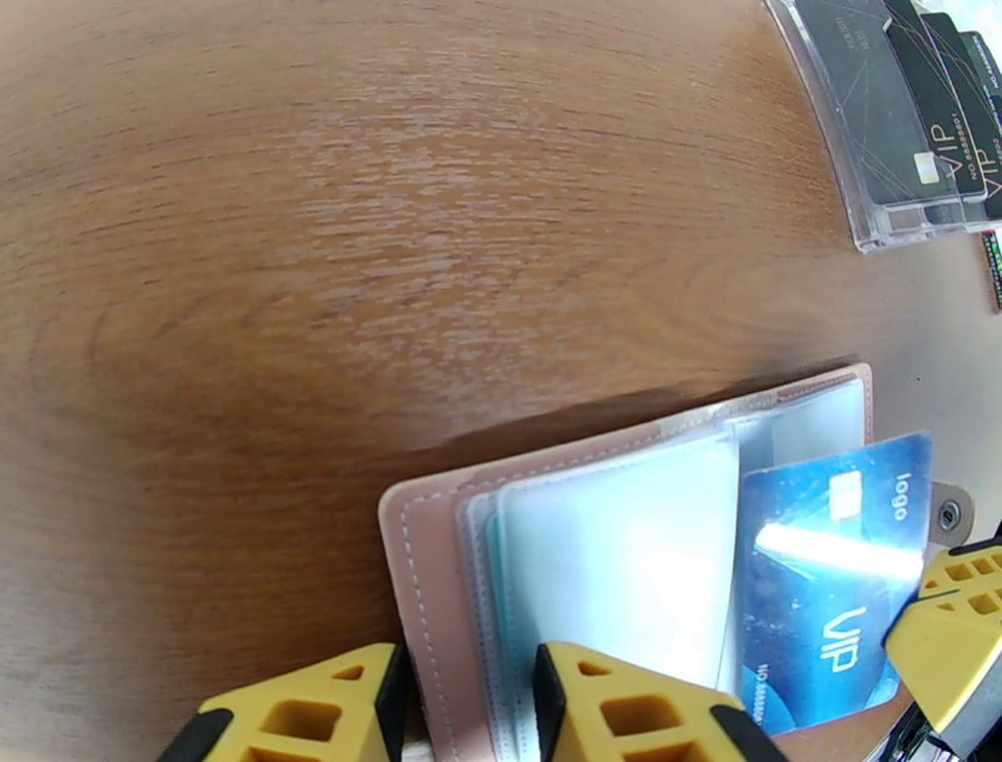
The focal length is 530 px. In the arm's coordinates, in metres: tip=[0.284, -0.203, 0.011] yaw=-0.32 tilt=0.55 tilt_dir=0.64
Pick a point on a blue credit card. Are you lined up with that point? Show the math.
Blue credit card: at (833, 530)
Where the gripper would land: (493, 654)
Error right in the image ~ 0.070 m
Error up in the image ~ 0.019 m
Image right, in the arm's axes = (cos(yaw), sin(yaw)) = (cos(-0.32), sin(-0.32)) = (0.949, -0.315)
Image up, in the arm's axes = (-sin(yaw), cos(yaw)) = (0.315, 0.949)
Move = error right * image right + error up * image up = 0.070 * (0.949, -0.315) + 0.019 * (0.315, 0.949) = (0.072, -0.004) m
Goal = tip + move = (0.284, -0.203) + (0.072, -0.004) = (0.356, -0.207) m
Distance to move = sqrt(0.072**2 + (-0.004)**2) = 0.072 m
Lined up (within 0.02 m)? 0.072 >= 0.02, so no
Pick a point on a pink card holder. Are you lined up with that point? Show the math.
Pink card holder: at (430, 552)
Where the gripper would land: (493, 654)
Error right in the image ~ -0.013 m
Error up in the image ~ 0.022 m
Image right, in the arm's axes = (cos(yaw), sin(yaw)) = (cos(-0.32), sin(-0.32)) = (0.949, -0.315)
Image up, in the arm's axes = (-sin(yaw), cos(yaw)) = (0.315, 0.949)
Move = error right * image right + error up * image up = -0.013 * (0.949, -0.315) + 0.022 * (0.315, 0.949) = (-0.005, 0.025) m
Goal = tip + move = (0.284, -0.203) + (-0.005, 0.025) = (0.279, -0.178) m
Distance to move = sqrt((-0.005)**2 + 0.025**2) = 0.025 m
Lined up (within 0.02 m)? 0.025 >= 0.02, so no
